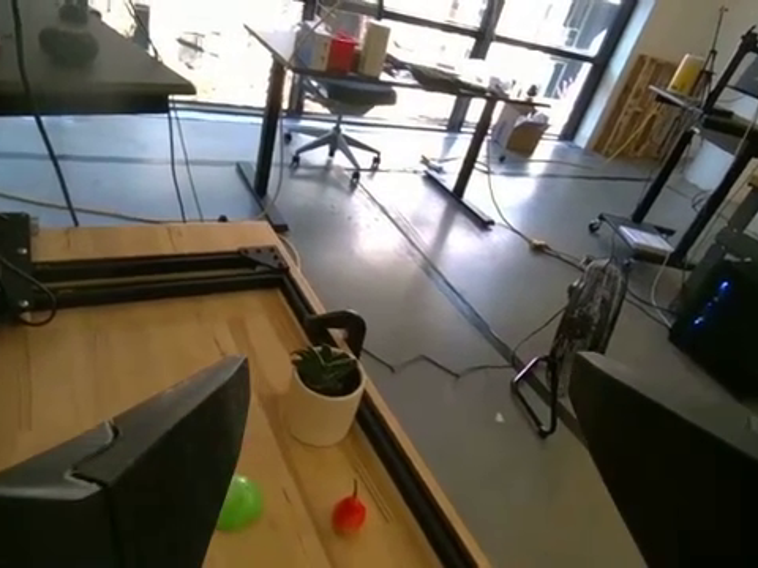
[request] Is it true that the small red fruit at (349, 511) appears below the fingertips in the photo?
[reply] yes
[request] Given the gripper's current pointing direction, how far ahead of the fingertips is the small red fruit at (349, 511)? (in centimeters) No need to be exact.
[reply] 26 cm
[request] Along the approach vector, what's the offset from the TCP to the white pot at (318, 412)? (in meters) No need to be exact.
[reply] 0.33 m
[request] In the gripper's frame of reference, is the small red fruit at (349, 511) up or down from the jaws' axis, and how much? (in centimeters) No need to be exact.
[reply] down: 29 cm
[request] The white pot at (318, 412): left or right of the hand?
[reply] left
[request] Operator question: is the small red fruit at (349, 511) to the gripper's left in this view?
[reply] yes
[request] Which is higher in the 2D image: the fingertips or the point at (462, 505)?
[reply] the fingertips
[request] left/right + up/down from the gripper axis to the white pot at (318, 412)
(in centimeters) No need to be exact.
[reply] left: 6 cm; down: 24 cm
